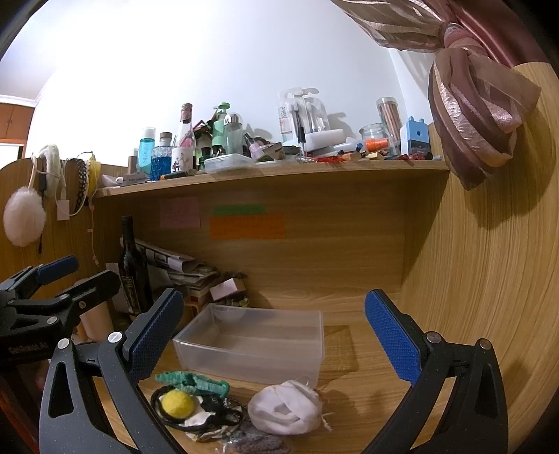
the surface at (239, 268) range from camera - 22.4 inches.
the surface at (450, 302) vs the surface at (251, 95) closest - The surface at (450, 302).
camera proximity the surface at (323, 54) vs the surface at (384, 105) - The surface at (384, 105).
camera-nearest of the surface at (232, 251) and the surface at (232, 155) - The surface at (232, 155).
